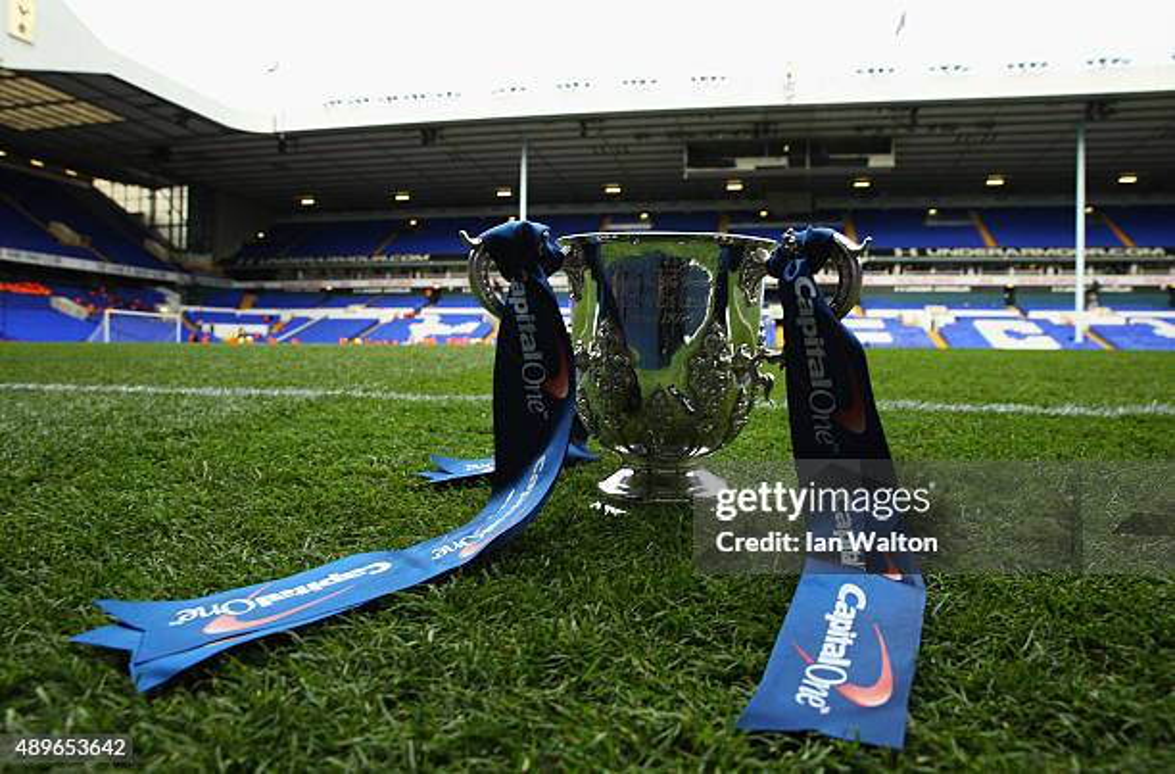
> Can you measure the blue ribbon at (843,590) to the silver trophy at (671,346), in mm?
~337 mm
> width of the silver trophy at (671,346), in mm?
334 mm, roughly.
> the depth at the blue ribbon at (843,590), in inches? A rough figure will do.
About 26 in.
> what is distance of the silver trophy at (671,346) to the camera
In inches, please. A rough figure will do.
About 36 in.
